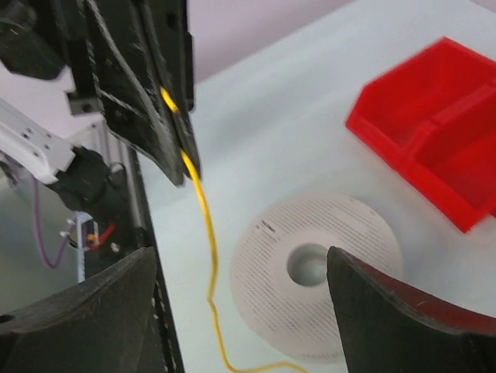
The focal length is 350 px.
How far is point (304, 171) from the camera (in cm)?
55.7
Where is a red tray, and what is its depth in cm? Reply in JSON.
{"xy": [440, 117], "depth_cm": 43.1}
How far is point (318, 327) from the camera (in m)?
0.363
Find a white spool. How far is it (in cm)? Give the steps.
Position in the image: (281, 250)
Edges: (262, 337), (361, 203)
Span in pixels = √((361 - 262)² + (337 - 203)²) = 167 px
True span ≈ 19.7 cm
Distance = focal length × true span / span in pixels = 350 × 19.7 / 167 = 41.3 cm
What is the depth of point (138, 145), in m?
0.196
